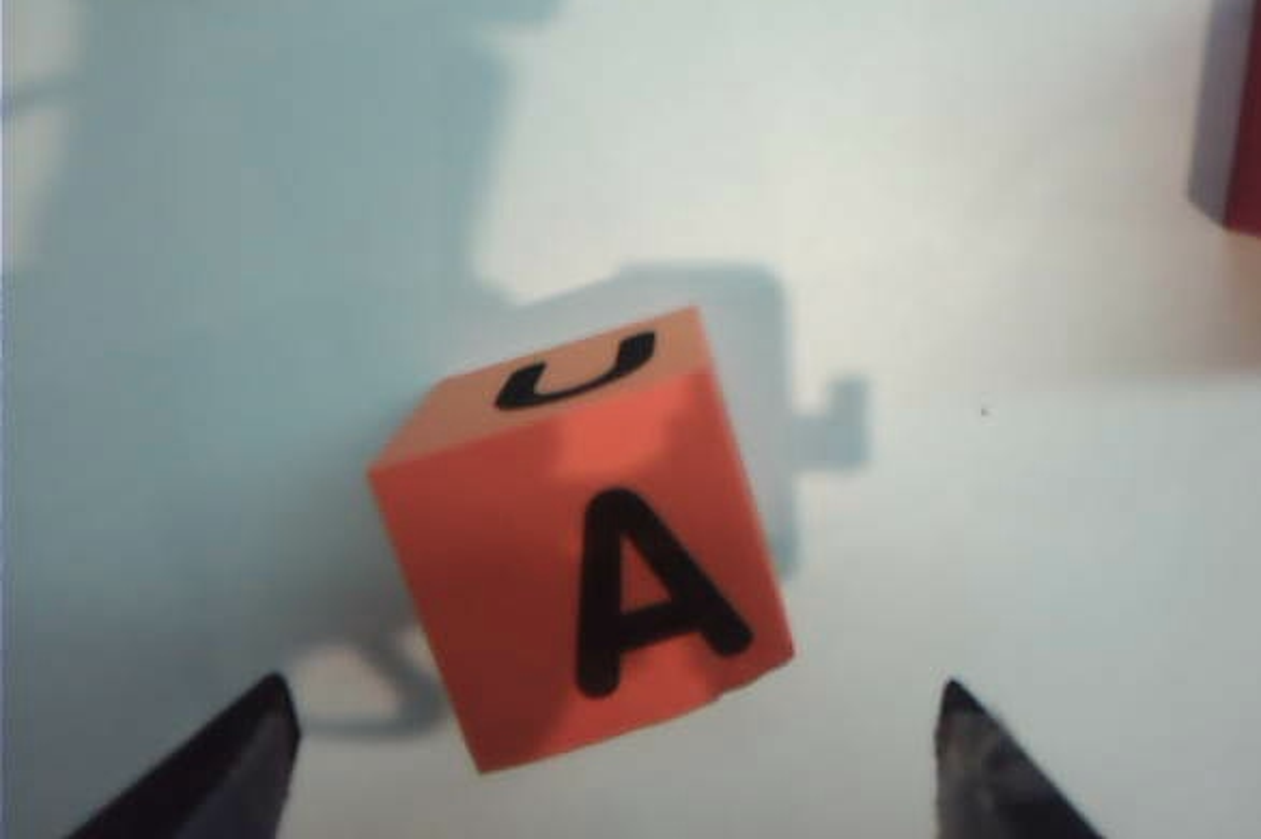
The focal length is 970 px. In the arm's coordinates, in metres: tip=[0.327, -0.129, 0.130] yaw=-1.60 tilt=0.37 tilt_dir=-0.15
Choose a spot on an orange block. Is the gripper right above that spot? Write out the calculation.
Orange block: pixel (577, 536)
Going straight down, the gripper lands at: (629, 534)
Error right in the picture ≈ -0.008 m
Error up in the picture ≈ 0.000 m
Picture right, in the arm's axes = (cos(yaw), sin(yaw)) = (cos(-1.60), sin(-1.60)) = (-0.029, -1.000)
Picture up, in the arm's axes = (-sin(yaw), cos(yaw)) = (1.000, -0.029)
Move = error right × picture right + error up × picture up = -0.008 × (-0.029, -1.000) + 0.000 × (1.000, -0.029) = (0.000, 0.008) m
Goal = tip + move = (0.327, -0.129) + (0.000, 0.008) = (0.327, -0.121) m
Length of the move = √(0.000² + 0.008²) = 0.008 m
Lined up (within 0.02 m)? 0.008 < 0.02, so yes
